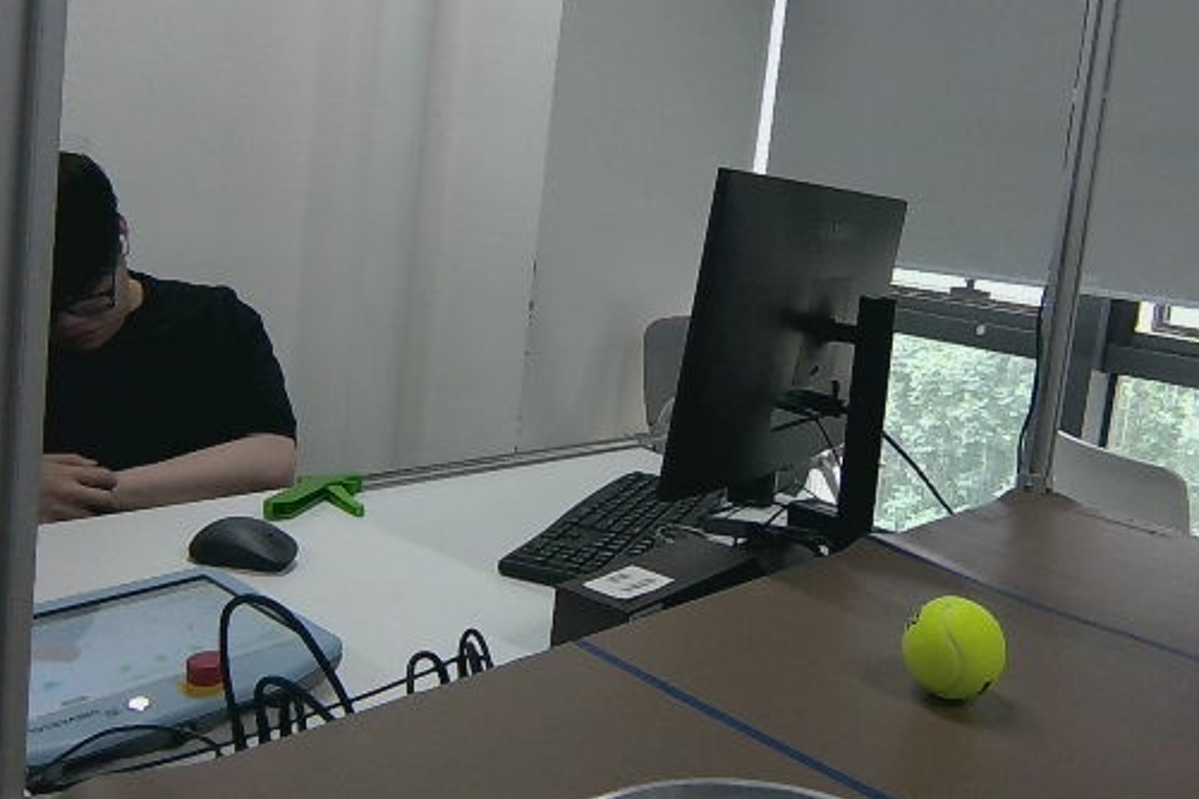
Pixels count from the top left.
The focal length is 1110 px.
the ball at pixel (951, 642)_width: 2.6 inches
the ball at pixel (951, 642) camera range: 29.1 inches
